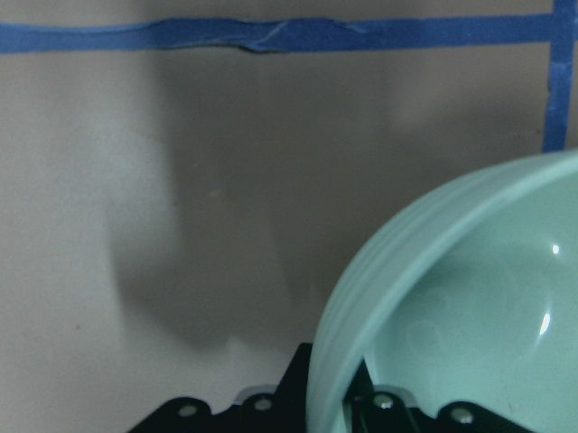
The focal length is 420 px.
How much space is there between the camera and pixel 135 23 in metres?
0.131

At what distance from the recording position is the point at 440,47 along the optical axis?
0.148 meters

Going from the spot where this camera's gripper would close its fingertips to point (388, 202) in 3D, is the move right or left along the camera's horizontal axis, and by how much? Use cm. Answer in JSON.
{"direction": "right", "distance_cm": 2.4}

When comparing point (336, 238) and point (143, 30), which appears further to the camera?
point (336, 238)

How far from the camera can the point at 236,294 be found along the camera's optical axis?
0.513 feet

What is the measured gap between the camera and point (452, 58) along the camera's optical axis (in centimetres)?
15.0

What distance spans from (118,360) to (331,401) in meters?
0.089

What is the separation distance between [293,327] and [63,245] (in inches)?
3.46

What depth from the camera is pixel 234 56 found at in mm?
138

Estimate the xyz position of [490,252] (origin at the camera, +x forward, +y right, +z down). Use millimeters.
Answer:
(156, 74, 13)

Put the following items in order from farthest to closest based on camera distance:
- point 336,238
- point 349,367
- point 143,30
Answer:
point 336,238 > point 143,30 > point 349,367

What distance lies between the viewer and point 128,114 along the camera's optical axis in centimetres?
13.7

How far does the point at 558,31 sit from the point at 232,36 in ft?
0.394

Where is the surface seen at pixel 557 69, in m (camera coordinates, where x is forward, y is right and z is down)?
(0.158, 0.101, -0.056)

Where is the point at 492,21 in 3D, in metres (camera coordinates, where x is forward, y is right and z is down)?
(0.149, 0.072, -0.071)

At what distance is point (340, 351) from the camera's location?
114 millimetres

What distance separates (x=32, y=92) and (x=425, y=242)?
0.132 metres

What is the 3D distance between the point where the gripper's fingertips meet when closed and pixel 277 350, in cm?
1.9

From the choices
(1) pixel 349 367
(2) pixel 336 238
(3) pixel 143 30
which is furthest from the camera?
(2) pixel 336 238

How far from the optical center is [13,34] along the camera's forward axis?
0.126m

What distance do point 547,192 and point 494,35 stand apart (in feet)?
0.195

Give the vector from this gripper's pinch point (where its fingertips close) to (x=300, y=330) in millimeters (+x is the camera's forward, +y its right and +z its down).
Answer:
(3, -9, -14)

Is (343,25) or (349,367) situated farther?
(343,25)

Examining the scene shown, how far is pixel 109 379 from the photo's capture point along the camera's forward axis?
6.20 inches

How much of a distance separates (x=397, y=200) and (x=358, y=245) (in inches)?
0.90

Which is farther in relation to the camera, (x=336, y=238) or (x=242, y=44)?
(x=336, y=238)
